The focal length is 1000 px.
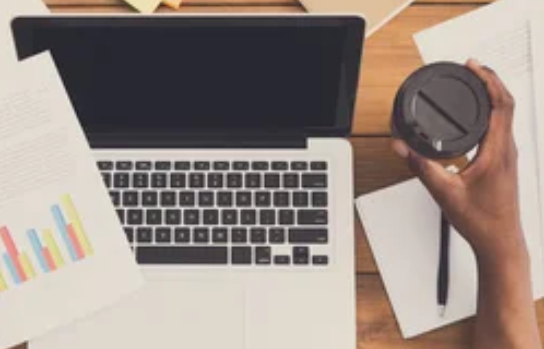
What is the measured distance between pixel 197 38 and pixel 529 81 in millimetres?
387

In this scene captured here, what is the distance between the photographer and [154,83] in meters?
1.03

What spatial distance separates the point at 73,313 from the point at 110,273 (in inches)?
2.3

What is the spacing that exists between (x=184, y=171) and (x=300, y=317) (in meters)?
0.20

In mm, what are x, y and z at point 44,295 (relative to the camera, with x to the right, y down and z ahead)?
(-243, 129, 1065)

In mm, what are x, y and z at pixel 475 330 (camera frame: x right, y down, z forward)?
(212, 163, 1094)

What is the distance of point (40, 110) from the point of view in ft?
3.40

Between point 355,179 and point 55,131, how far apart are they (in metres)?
0.33

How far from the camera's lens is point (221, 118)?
3.47ft

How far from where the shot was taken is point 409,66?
113cm

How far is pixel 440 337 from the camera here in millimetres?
1113

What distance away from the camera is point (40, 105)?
1.03 metres

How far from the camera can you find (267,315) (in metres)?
1.09

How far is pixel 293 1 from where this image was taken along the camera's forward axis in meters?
1.13

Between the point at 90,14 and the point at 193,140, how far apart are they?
18cm

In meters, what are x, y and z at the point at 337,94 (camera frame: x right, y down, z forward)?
(0.07, -0.08, 1.05)

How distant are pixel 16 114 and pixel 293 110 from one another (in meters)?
0.29

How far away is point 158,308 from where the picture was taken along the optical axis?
3.56ft
